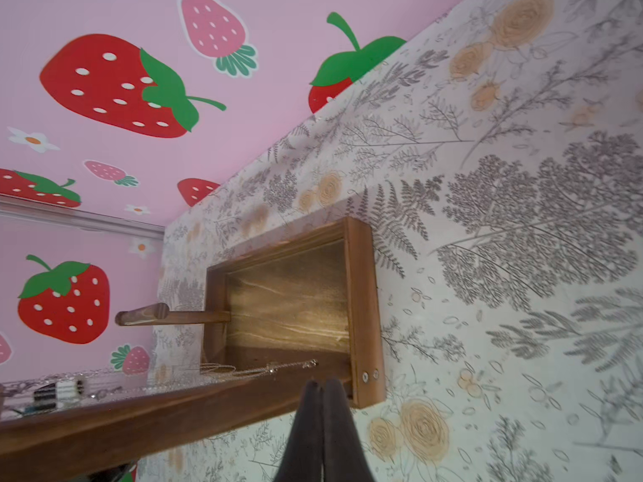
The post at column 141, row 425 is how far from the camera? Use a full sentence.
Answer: The post at column 141, row 425 is at a depth of 5.2in.
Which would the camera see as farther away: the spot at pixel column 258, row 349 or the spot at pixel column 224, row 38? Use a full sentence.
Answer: Of the spot at pixel column 258, row 349 and the spot at pixel column 224, row 38, the camera is farther from the spot at pixel column 258, row 349.
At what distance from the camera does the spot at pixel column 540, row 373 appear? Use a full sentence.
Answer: The distance from the camera to the spot at pixel column 540, row 373 is 7.0in.
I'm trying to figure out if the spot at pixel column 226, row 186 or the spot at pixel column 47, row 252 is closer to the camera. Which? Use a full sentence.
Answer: For the spot at pixel column 226, row 186 versus the spot at pixel column 47, row 252, closer to the camera is the spot at pixel column 226, row 186.
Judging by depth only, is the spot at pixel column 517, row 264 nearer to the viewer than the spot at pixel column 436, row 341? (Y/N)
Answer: Y
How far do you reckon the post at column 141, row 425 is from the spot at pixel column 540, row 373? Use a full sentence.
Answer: The distance from the post at column 141, row 425 to the spot at pixel column 540, row 373 is 8.9in.
